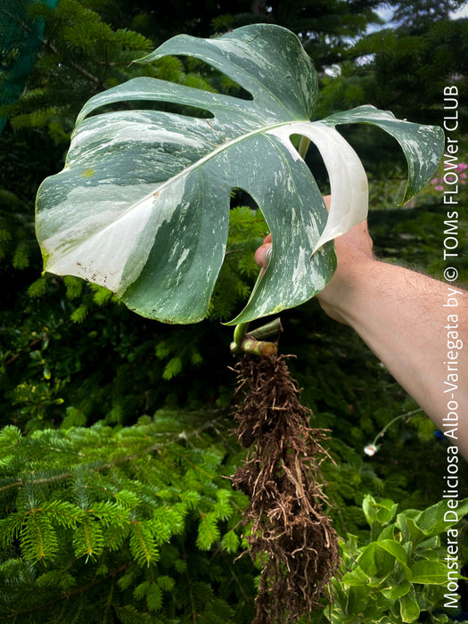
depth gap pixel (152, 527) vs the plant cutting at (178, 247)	13.4 cm.
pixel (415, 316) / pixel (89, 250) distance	30.9 cm.
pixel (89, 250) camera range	38.8 cm.
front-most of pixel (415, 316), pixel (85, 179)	Pixel (85, 179).
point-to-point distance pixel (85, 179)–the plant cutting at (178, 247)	9.2 cm.
